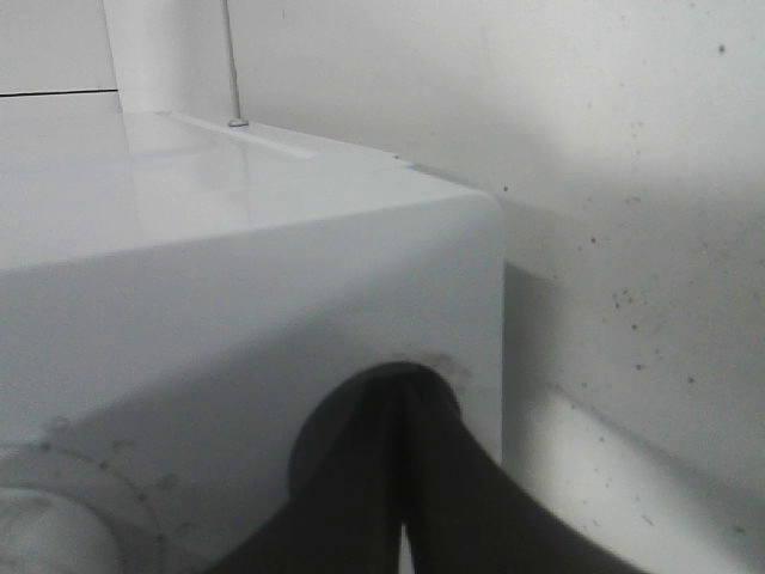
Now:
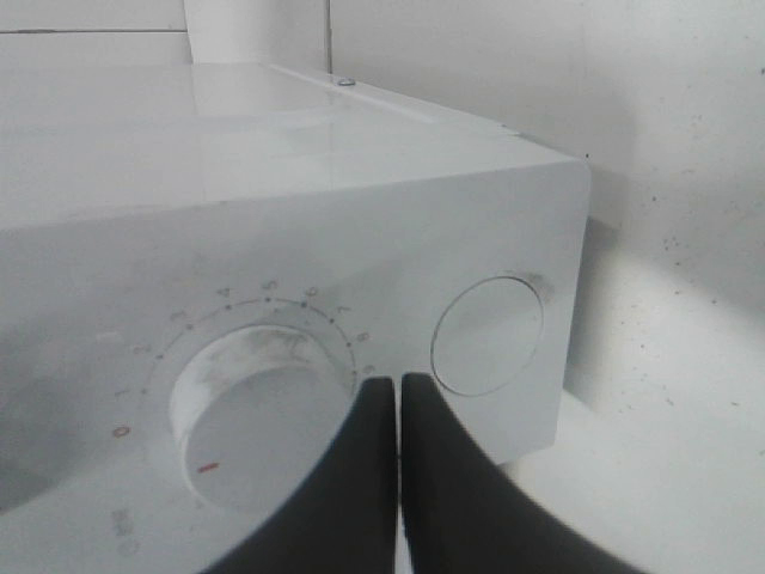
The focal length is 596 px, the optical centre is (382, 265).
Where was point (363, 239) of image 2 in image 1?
[146, 332]
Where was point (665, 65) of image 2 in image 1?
[588, 56]
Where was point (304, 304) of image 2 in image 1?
[45, 446]
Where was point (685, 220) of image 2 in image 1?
[637, 267]
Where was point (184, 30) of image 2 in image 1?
[115, 89]
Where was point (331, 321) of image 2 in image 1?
[103, 466]
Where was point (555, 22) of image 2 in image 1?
[451, 22]
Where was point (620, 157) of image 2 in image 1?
[545, 186]
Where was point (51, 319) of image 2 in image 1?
out of view
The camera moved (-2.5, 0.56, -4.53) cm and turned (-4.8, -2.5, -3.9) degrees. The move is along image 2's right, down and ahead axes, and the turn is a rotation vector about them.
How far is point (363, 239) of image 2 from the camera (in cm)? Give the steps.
Same point in image 1: (146, 332)
Lens distortion: small
Without the rotation = (146, 332) rotated by (4.8, 2.5, 3.9) degrees = (174, 266)
Disparity in x = 174 - 363 = -189 px
Pixels from centre = 174 - 382 = -208 px
Depth = (focal length * move right - pixels from centre * move ahead) / disparity = (596 * (-2.5) - (-208) * (-4.53)) / (-189) = (-1490 - 942.24) / (-189) = -2432.24 / (-189) = 12.9 cm
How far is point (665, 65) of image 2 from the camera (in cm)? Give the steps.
Same point in image 1: (588, 56)
Lens distortion: small
Without the rotation = (588, 56) rotated by (4.8, 2.5, 3.9) degrees = (641, 10)
Disparity in y = 10 - 65 = -55 px
Pixels from centre = 10 - 265 = -255 px
Depth = (focal length * move down - pixels from centre * move ahead) / disparity = (596 * 0.56 - (-255) * (-4.53)) / (-55) = (333.76 - 1155.15) / (-55) = -821.39 / (-55) = 14.9 cm
